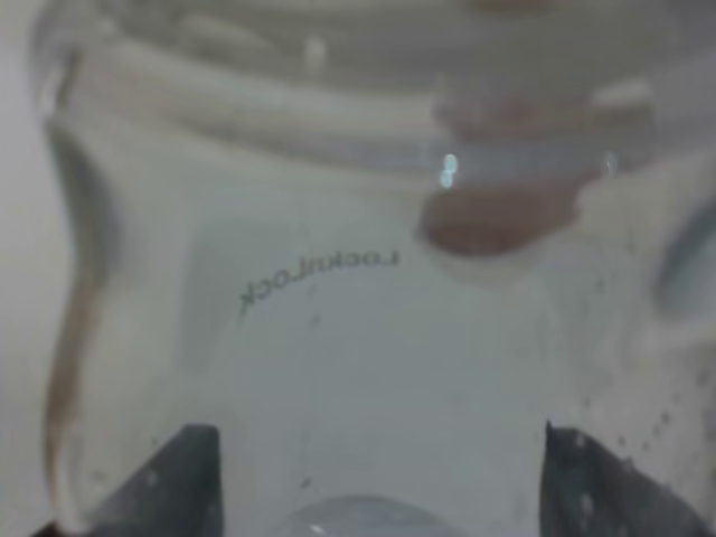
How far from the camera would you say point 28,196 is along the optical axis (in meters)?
0.296

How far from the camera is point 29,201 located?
0.965ft

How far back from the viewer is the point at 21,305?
0.264 meters

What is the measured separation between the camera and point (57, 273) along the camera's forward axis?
275mm

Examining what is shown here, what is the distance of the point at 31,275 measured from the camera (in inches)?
10.73

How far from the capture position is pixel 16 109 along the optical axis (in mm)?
327

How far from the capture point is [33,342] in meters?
0.256

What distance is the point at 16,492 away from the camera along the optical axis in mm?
223
